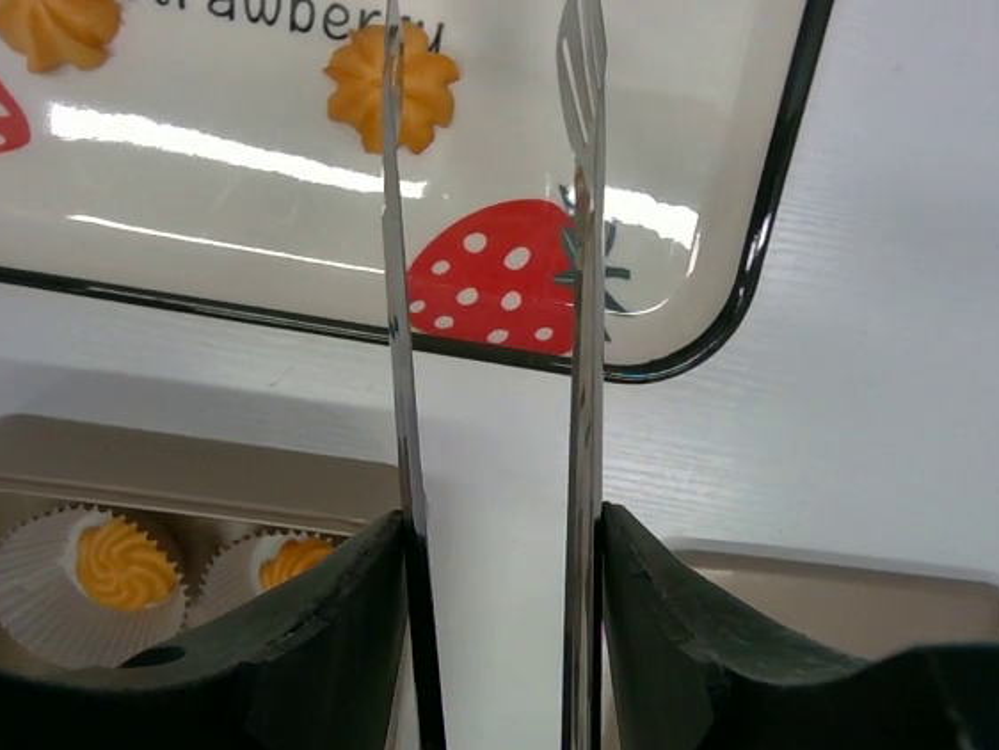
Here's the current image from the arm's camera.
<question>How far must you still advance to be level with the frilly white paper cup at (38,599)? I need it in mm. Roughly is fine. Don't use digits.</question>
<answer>Forty-eight millimetres.</answer>
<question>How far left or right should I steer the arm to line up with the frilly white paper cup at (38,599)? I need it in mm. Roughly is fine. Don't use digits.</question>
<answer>One hundred ninety-four millimetres left.</answer>
